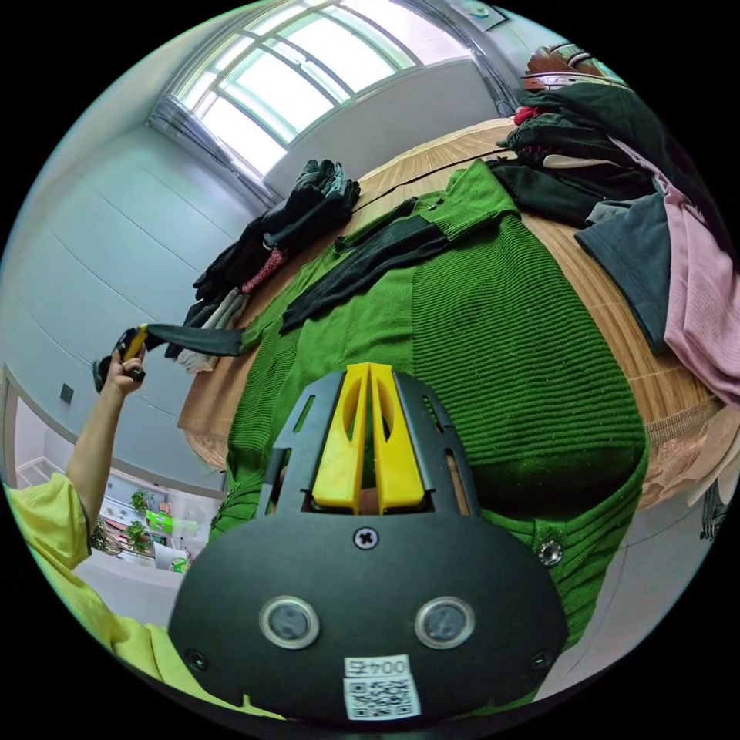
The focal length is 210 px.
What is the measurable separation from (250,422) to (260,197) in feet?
10.04

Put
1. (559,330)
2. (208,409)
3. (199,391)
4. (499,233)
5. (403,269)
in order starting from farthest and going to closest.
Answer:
1. (199,391)
2. (208,409)
3. (403,269)
4. (499,233)
5. (559,330)

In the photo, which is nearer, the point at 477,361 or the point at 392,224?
the point at 477,361

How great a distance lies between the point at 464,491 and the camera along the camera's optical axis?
62mm

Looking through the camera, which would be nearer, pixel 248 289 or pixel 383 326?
pixel 383 326

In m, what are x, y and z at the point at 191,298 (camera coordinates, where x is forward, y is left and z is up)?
(1.544, 1.719, 0.724)

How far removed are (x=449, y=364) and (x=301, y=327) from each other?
335mm

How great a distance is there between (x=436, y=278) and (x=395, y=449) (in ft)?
0.90

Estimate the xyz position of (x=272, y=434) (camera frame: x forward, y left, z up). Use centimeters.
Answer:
(31.8, 16.0, -9.7)

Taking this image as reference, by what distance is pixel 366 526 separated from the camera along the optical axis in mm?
47

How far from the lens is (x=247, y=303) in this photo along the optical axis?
1027 mm

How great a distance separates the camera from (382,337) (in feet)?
0.89

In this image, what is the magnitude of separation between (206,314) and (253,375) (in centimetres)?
73.9

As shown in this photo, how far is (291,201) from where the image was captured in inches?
24.55

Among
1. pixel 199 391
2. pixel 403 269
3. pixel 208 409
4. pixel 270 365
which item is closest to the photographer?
pixel 403 269

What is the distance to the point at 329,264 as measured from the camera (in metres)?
0.54

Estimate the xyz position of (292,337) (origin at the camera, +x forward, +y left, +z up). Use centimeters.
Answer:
(43.9, 16.9, 8.0)

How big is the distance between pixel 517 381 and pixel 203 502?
2.54 m

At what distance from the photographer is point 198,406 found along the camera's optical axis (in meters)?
0.75

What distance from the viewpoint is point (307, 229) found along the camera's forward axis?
0.73 m

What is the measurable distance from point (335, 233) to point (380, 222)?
1.049ft

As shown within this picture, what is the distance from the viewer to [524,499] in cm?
12.5

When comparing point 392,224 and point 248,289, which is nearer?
point 392,224
